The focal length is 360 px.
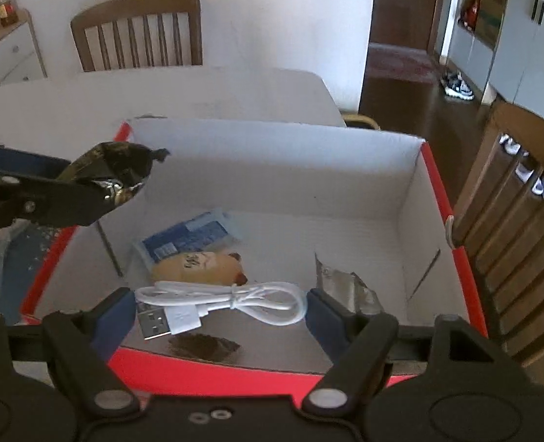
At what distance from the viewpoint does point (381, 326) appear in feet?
0.301

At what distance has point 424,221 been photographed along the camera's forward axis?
0.292 metres

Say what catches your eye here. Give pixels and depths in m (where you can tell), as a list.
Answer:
- blue-and-white pouch [189, 238]: 0.335 m
- white cable [225, 304]
- box [433, 189]: 0.275 m
- silver wrapper [347, 291]: 0.271 m

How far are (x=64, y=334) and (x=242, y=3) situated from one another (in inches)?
50.56

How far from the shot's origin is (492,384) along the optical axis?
57mm

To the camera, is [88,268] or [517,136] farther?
[517,136]

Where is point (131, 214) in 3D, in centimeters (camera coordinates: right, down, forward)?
(-13.6, -0.6, 33.6)

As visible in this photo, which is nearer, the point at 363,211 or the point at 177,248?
the point at 177,248

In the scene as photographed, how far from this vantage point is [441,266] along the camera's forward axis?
0.250 metres

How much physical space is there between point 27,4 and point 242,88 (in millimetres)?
1129

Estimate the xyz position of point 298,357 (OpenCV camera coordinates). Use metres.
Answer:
(0.023, 0.109, 0.279)

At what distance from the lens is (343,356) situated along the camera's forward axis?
0.246 ft

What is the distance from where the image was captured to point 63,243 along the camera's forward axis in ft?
0.707

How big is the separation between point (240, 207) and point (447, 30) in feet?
9.670

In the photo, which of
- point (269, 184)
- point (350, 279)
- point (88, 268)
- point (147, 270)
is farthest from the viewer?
point (269, 184)

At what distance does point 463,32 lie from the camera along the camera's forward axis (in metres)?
2.256

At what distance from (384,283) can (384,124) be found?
180.3 centimetres

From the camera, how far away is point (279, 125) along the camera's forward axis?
0.309m
